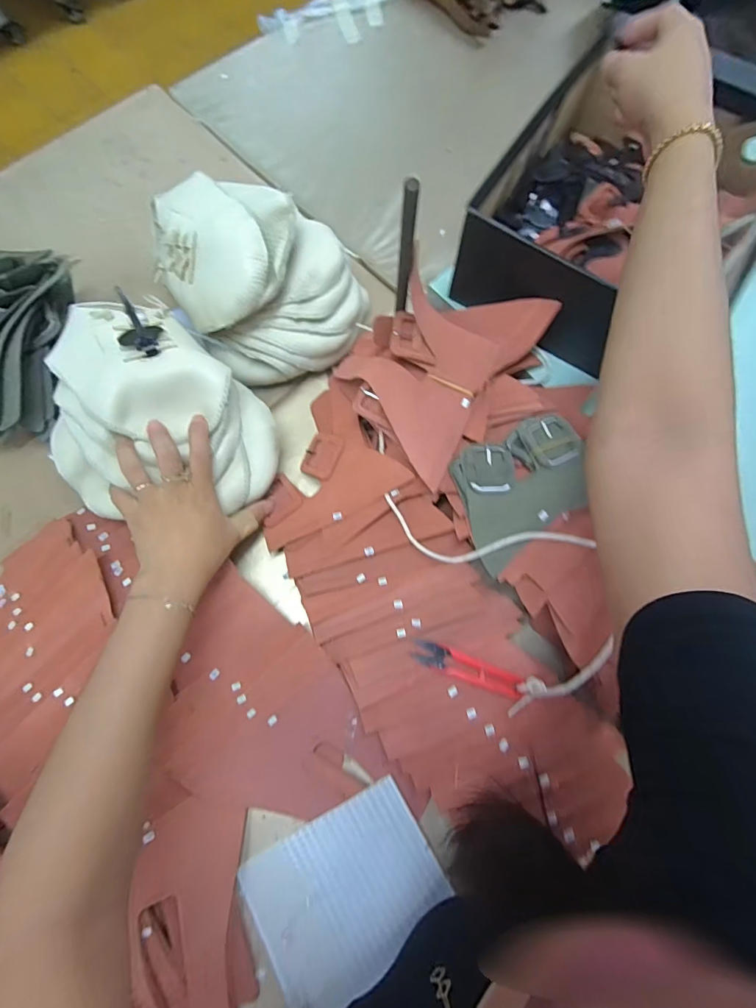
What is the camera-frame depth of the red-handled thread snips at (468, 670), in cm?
40.4
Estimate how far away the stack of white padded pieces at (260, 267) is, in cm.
48.0
